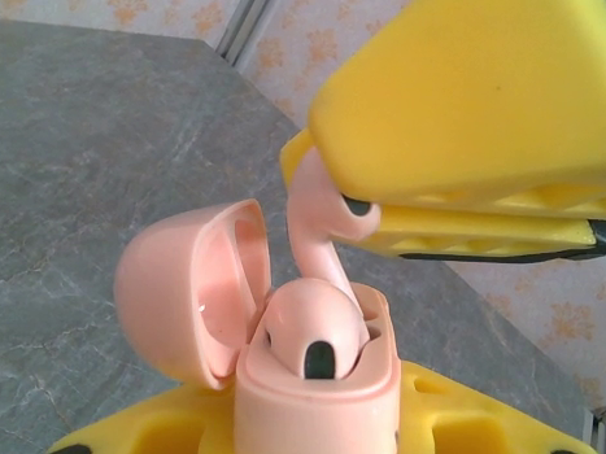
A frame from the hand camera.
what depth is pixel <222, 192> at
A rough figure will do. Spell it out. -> Five hundred one millimetres
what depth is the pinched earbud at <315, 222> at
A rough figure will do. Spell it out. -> Seventy-four millimetres
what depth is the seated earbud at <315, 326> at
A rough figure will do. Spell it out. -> Sixty millimetres
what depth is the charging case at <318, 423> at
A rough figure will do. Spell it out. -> Fifty-four millimetres
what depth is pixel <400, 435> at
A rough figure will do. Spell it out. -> Sixty-five millimetres
